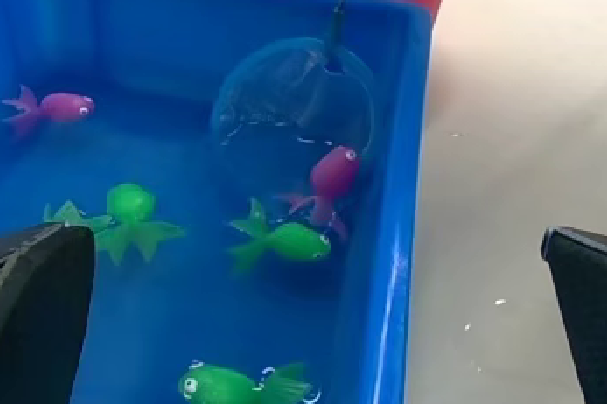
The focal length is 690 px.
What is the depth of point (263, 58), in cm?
31.2
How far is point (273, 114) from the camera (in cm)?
32.3
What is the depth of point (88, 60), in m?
0.334
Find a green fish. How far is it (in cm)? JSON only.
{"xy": [219, 392], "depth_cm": 20.4}
